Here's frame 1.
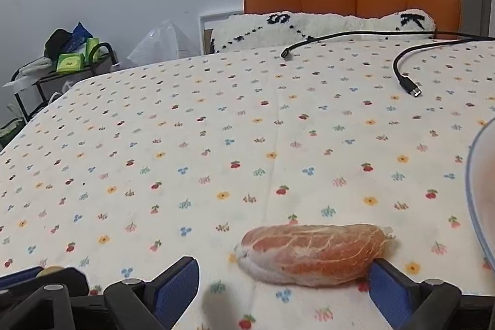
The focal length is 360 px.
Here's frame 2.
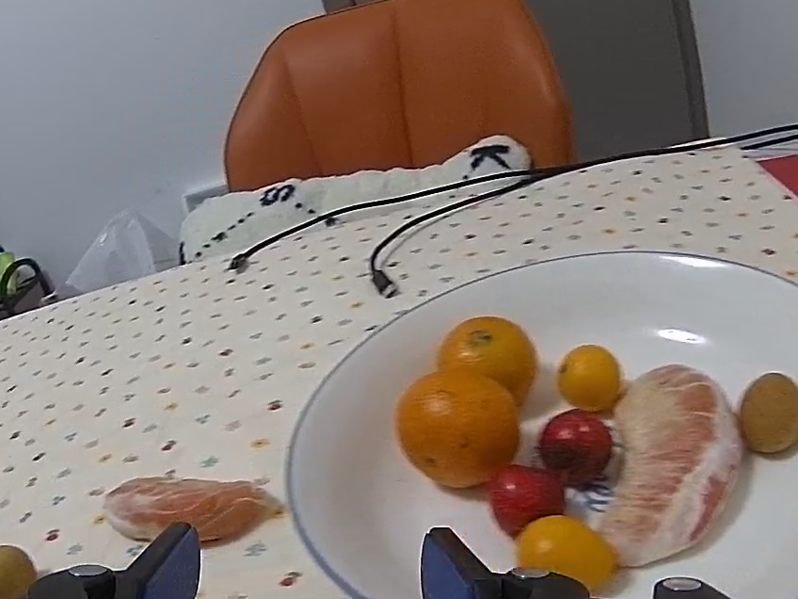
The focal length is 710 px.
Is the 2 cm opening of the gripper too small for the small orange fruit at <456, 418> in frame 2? Yes.
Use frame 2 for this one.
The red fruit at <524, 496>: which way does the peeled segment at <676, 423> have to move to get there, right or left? left
